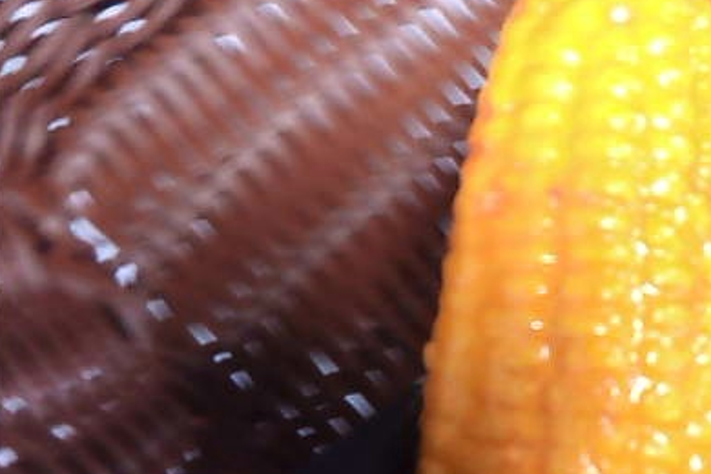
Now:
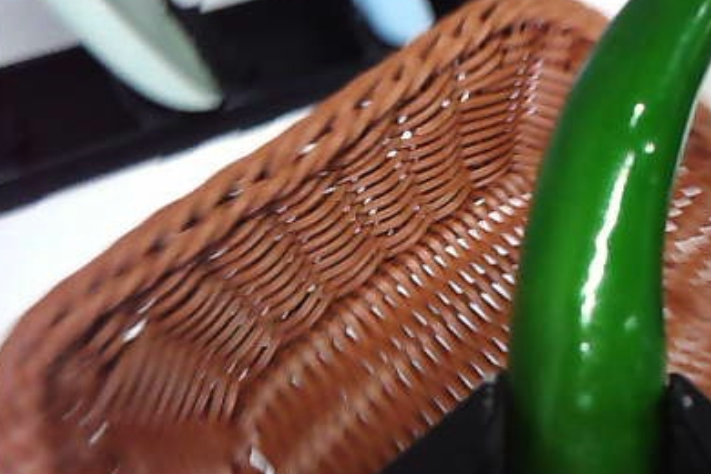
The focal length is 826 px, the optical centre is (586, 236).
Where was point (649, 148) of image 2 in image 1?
moved
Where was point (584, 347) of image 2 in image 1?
moved
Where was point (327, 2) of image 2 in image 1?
out of view
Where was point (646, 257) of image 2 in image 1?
moved
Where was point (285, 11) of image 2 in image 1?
out of view
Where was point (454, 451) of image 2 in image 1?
on the gripper
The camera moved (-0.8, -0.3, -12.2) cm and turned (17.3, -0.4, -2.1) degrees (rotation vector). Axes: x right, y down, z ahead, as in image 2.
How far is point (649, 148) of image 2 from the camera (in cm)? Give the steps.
Same point in image 1: it moved, so can't triangulate
Estimated depth ≈ 12.3 cm
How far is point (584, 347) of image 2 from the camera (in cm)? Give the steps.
Same point in image 1: it moved, so can't triangulate
Estimated depth ≈ 11.3 cm
